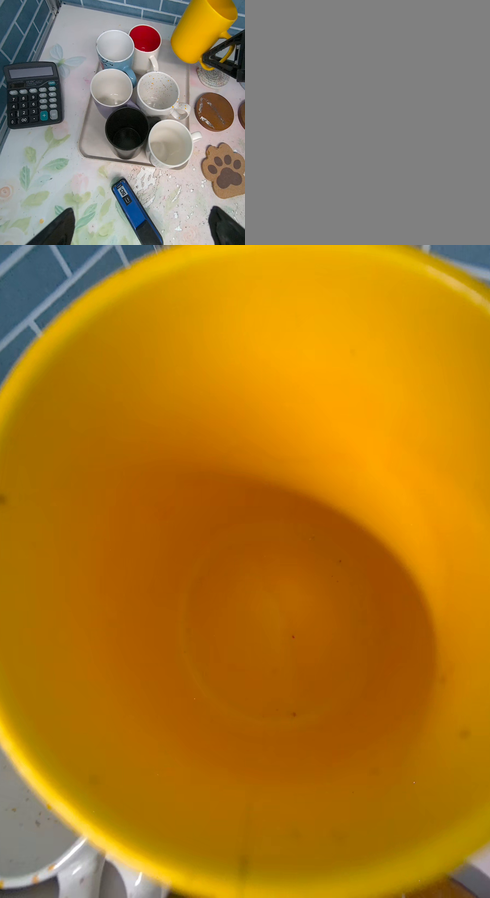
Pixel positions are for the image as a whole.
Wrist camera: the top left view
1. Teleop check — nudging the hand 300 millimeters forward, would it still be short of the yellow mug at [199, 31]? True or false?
False.
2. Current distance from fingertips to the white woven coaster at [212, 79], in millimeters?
449
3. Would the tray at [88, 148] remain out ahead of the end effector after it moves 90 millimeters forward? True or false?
True.
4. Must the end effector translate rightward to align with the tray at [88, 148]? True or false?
False.
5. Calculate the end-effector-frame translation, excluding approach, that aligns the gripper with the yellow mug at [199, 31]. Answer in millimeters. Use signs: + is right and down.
(+102, -127)
